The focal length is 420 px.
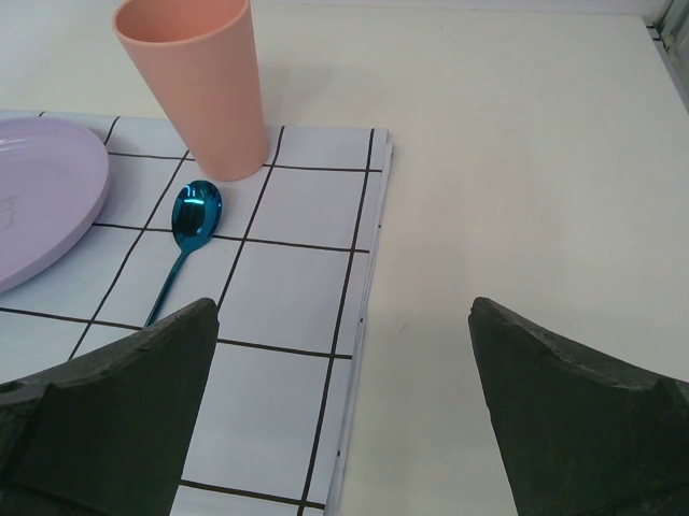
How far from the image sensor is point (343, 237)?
0.316 m

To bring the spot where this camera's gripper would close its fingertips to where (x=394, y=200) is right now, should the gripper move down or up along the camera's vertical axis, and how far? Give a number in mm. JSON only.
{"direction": "up", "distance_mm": 63}

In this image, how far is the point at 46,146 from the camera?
0.377 metres

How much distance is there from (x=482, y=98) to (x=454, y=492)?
13.86 inches

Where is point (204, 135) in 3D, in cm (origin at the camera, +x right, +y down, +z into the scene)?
(-10.7, -9.1, 31.0)

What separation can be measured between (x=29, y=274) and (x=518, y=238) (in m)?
0.349

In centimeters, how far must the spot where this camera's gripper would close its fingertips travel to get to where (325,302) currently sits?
13.6

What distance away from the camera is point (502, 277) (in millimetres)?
290

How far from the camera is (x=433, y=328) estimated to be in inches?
10.63

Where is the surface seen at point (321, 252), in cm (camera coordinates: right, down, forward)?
(-1.9, -0.4, 30.9)

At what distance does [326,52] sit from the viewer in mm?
477

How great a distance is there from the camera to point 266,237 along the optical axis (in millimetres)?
319

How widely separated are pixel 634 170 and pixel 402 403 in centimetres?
28.0

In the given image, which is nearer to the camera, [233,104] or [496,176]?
[233,104]

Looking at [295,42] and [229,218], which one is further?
[295,42]

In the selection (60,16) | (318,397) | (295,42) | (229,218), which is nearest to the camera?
(318,397)

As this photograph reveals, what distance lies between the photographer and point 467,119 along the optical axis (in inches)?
15.52

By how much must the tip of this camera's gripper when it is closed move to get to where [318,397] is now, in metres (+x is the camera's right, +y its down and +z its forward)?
(-0.016, 0.065, 0.097)

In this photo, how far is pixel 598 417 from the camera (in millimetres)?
75

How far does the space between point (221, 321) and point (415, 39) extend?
39.8 centimetres

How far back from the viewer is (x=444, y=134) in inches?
15.06

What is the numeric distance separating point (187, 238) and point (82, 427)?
0.252m

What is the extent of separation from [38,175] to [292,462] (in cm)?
33.2

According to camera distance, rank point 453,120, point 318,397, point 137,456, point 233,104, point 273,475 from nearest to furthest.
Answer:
point 137,456
point 273,475
point 318,397
point 233,104
point 453,120

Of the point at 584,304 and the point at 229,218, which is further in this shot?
the point at 229,218

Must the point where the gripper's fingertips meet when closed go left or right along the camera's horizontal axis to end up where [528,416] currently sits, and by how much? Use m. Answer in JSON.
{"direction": "right", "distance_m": 0.046}

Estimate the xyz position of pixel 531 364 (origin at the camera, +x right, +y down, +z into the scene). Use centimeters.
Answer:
(4.4, 2.6, 10.1)
